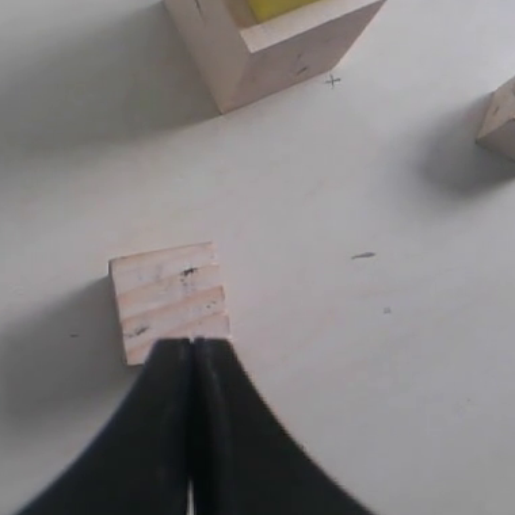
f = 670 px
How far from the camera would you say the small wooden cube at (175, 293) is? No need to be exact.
30 cm or so.
